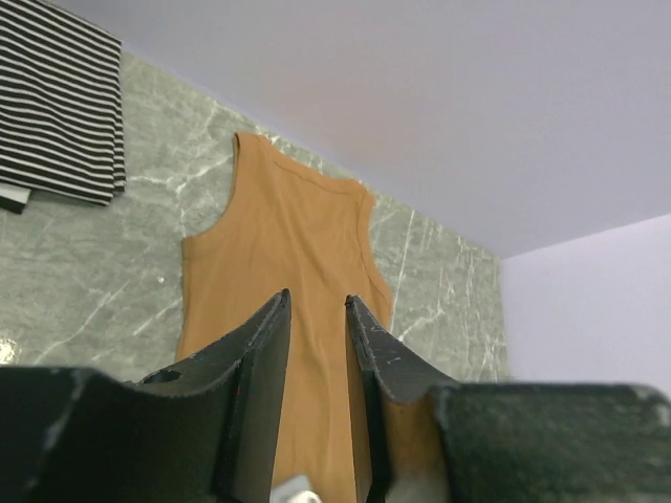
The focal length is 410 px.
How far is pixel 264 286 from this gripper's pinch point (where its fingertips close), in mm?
408

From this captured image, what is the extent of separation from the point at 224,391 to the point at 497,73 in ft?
1.854

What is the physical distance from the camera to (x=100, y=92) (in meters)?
0.444

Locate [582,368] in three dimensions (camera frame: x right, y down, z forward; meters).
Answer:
(0.507, 0.233, 0.829)

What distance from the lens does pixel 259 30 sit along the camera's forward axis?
1.576ft

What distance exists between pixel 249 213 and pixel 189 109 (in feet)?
0.518

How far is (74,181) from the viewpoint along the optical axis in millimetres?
408

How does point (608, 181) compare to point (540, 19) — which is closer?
point (540, 19)

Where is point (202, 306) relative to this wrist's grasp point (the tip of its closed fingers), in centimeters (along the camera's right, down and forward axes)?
(-14.8, 4.4, 33.3)

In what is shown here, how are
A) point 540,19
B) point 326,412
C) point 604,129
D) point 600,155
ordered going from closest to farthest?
point 540,19
point 326,412
point 604,129
point 600,155

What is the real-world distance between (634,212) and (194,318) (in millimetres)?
836

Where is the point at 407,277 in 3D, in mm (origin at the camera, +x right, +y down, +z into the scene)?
(135, 42, 759)

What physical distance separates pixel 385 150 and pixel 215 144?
0.270 meters

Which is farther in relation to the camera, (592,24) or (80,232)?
(592,24)

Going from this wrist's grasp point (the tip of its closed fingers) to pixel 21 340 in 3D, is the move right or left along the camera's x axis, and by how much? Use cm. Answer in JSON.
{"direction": "left", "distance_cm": 27.5}

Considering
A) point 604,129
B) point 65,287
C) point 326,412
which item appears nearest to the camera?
point 65,287

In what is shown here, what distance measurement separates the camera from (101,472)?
3.7 cm

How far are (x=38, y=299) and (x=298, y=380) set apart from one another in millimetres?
308

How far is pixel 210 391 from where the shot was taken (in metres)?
0.063

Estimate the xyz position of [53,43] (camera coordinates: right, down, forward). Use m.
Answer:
(-0.294, -0.221, 0.426)

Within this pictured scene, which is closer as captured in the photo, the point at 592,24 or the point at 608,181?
the point at 592,24

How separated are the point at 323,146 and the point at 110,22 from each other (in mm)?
326

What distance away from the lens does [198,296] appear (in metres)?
0.481

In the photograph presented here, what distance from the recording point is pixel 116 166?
44.5cm

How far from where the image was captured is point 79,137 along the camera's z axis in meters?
0.417

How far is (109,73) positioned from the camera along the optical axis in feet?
1.510

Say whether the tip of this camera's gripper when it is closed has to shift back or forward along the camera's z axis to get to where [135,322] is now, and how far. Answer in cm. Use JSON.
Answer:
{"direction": "forward", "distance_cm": 28.3}
